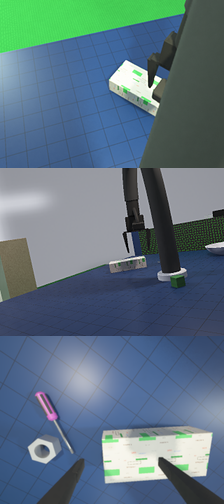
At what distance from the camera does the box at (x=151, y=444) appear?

5.4 inches from the camera.

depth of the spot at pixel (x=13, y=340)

That's 5.6 inches.

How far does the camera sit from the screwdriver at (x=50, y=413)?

5.9 inches or so.

